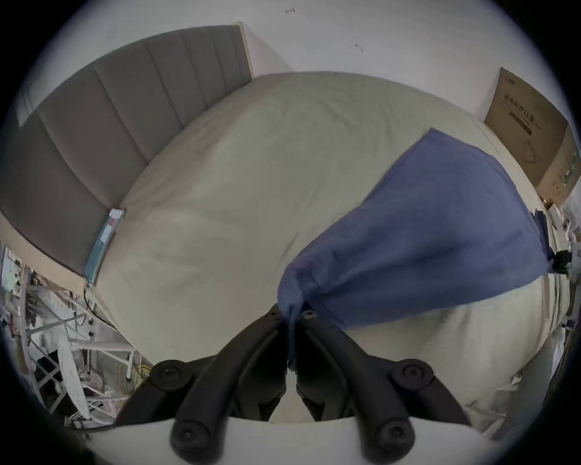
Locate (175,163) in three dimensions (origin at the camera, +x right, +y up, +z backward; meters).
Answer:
(-0.239, 0.145, -0.284)

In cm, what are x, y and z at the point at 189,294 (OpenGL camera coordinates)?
(-10.4, -6.3, -15.0)

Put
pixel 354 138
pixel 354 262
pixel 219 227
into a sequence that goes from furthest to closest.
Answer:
pixel 354 138, pixel 219 227, pixel 354 262

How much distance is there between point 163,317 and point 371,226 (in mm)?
238

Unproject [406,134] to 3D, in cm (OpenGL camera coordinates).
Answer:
(23.5, 20.0, -26.0)

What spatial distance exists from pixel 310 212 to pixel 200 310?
153 millimetres

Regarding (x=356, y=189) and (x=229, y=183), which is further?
(x=229, y=183)

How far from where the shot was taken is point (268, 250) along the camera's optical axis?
16.7cm

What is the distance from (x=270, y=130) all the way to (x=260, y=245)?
237 mm

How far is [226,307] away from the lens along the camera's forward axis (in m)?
0.142

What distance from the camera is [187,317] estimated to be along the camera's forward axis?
0.453ft

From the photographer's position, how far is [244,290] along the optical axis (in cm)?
14.9

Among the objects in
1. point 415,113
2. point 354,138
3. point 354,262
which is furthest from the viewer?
point 415,113

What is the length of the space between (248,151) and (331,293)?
0.802 ft

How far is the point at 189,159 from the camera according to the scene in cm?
27.7

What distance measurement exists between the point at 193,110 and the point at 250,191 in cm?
48.0

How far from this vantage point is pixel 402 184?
18.9cm

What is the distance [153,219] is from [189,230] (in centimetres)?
9.0

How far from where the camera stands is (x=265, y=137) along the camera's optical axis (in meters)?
0.277

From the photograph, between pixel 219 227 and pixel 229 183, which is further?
pixel 229 183

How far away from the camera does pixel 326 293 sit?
0.141 metres

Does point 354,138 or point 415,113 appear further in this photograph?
point 415,113

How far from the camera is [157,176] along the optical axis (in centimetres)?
27.2
